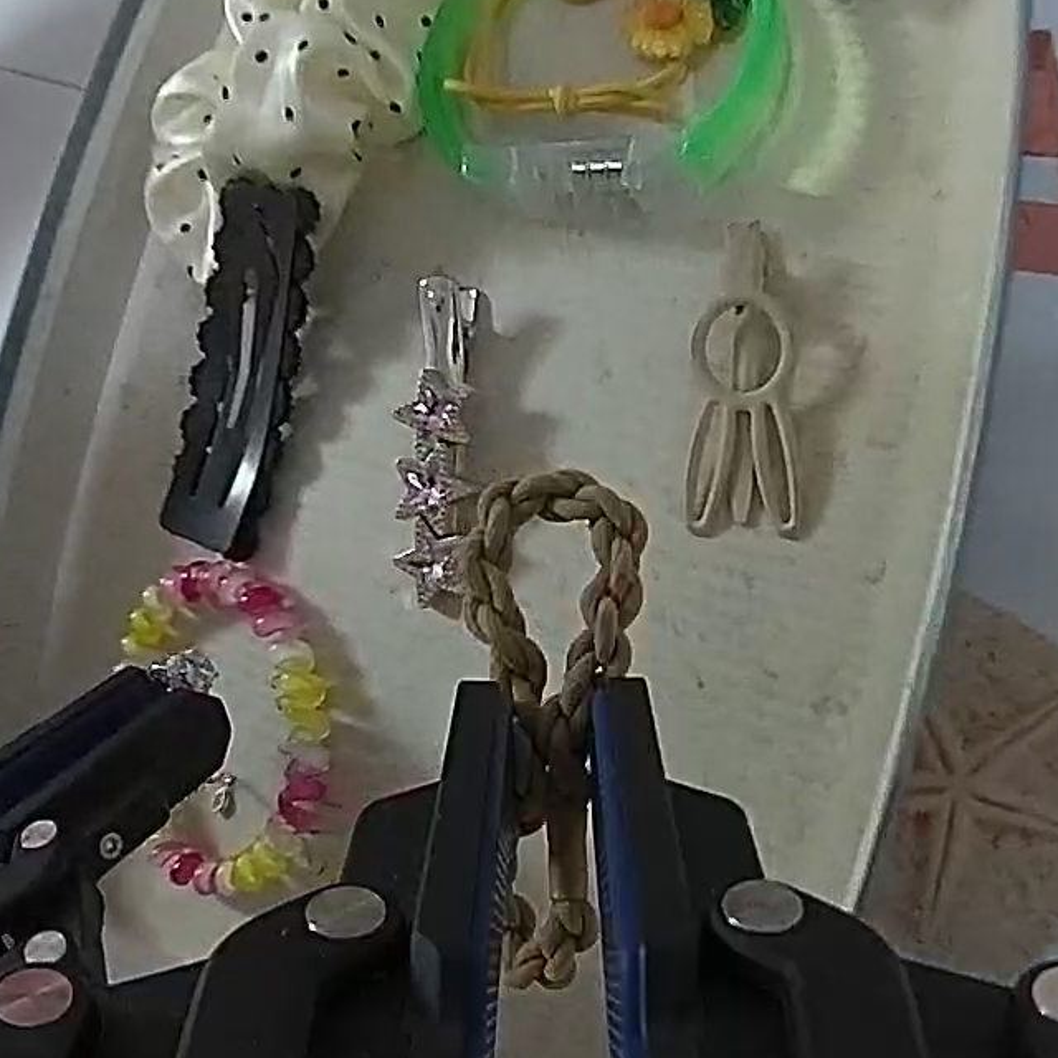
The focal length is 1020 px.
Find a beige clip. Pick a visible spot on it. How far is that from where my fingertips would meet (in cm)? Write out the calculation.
Where the fingertips would meet: pixel (551, 740), depth ≈ 12.9 cm
Beige clip: pixel (748, 445), depth ≈ 17.7 cm
Ahead = object depth − fingertip depth = 17.7 − 12.9 = 4.8 cm
Right of the fingertips ≈ 3.5 cm
Down from the fingertips ≈ -3.9 cm
Total distance = √(ahead² + right² + down²) = √(4.8² + 3.5² + (-3.9)²) = 7.1 cm
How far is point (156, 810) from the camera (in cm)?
16.6
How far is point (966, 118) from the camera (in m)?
0.170
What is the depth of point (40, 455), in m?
0.233
